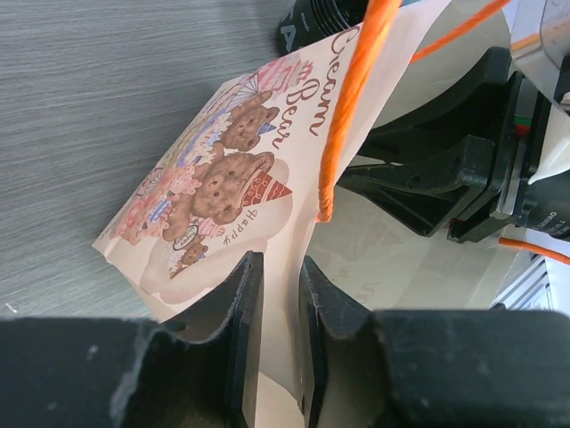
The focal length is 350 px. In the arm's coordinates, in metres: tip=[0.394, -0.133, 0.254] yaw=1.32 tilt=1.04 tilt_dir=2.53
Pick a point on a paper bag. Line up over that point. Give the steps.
Paper bag: at (230, 191)
Going straight down, the gripper lands at: (278, 258)
Offset right in the image ≈ 0.000 m
Offset up in the image ≈ 0.034 m
Image right, in the arm's axes = (cos(yaw), sin(yaw)) = (cos(1.32), sin(1.32)) = (0.248, 0.969)
Image up, in the arm's axes = (-sin(yaw), cos(yaw)) = (-0.969, 0.248)
Move = offset right × image right + offset up × image up = 0.000 × (0.248, 0.969) + 0.034 × (-0.969, 0.248) = (-0.033, 0.008) m
Goal = tip + move = (0.394, -0.133) + (-0.033, 0.008) = (0.361, -0.125) m
Length of the move = √((-0.033)² + 0.008²) = 0.034 m
Already lined up (within 0.02 m)? 0.034 ≥ 0.02, so no
